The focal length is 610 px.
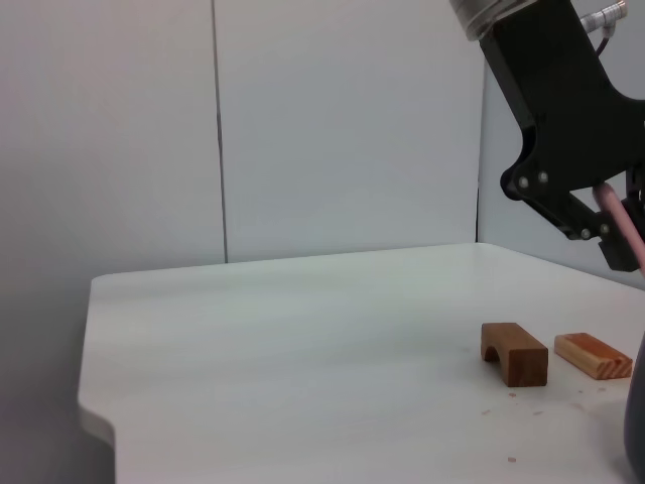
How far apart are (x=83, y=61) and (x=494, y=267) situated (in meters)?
0.589

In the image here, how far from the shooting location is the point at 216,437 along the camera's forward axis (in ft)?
1.246

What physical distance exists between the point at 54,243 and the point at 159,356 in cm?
35.4

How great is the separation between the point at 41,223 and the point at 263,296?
12.33 inches

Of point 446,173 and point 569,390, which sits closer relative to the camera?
point 569,390

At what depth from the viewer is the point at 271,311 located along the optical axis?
63.4 centimetres

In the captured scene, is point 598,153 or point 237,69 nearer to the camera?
point 598,153

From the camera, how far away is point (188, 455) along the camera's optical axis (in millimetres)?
360

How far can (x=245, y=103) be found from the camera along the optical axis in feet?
2.722

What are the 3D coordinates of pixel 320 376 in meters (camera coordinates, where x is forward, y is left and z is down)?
(0.469, 0.006, 0.102)

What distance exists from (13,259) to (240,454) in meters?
0.547

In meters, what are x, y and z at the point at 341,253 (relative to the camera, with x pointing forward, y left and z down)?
(0.914, -0.018, 0.015)

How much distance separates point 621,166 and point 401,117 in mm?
604

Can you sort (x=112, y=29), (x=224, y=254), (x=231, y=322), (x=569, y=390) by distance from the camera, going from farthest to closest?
1. (x=224, y=254)
2. (x=112, y=29)
3. (x=231, y=322)
4. (x=569, y=390)

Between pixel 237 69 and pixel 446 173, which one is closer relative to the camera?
pixel 237 69

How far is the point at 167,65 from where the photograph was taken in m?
0.790

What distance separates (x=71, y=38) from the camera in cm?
75.0

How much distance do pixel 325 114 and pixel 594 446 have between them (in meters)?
0.608

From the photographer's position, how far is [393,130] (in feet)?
2.971

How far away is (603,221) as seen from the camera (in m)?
0.336

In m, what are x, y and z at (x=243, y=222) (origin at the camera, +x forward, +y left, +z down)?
(0.860, 0.121, -0.030)

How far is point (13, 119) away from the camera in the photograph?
2.443 ft

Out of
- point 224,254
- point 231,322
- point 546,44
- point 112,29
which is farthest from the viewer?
point 224,254
